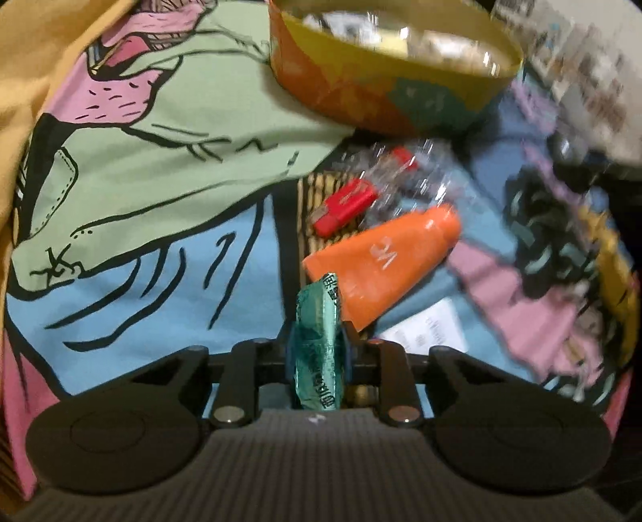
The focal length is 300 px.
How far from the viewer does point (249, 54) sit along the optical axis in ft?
0.866

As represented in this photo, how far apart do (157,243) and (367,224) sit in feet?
0.449

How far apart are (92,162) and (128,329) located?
0.507 ft

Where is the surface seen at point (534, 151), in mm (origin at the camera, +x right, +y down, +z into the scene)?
(245, -118, 258)

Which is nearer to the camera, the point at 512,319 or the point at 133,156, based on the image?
the point at 512,319

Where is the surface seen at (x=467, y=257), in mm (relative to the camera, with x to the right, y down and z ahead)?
(104, 2, 190)

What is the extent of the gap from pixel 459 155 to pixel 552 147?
0.290ft

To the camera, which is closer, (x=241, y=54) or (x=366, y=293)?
(x=366, y=293)

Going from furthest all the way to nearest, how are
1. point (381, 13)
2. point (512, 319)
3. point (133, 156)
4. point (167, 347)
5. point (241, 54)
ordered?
point (381, 13)
point (241, 54)
point (133, 156)
point (512, 319)
point (167, 347)

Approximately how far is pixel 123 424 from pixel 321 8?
43.1cm

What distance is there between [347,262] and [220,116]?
0.531 ft

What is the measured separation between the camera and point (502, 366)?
6.62 inches

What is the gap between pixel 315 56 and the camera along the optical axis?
0.192 meters

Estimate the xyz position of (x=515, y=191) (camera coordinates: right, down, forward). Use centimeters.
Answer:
(18.1, -5.8, 22.6)

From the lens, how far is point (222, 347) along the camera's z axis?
0.537 ft

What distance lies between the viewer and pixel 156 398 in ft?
0.194

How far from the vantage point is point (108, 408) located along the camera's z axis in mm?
51

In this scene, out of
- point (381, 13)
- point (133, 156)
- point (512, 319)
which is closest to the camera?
point (512, 319)

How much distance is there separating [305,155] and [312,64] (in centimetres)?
7.5

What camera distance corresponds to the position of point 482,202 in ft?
0.721

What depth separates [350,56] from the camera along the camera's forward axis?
17.7 cm

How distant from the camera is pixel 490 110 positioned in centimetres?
22.4

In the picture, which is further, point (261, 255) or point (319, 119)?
point (319, 119)
